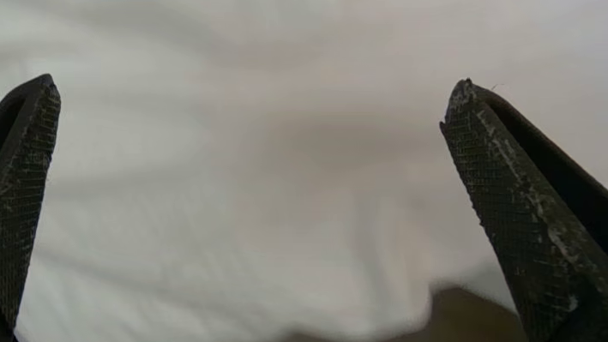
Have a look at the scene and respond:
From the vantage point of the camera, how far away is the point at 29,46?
250mm

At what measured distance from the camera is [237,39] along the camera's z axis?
10.50 inches

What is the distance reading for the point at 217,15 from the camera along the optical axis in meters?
0.256

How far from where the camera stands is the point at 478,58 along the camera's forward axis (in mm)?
308

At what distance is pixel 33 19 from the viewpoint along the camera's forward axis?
0.240m

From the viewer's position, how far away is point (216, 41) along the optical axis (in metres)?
0.266

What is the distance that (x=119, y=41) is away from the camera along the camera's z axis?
255mm

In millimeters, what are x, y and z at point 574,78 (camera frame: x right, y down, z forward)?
(144, -51, 321)

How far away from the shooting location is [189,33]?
259mm

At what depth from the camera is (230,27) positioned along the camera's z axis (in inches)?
10.33
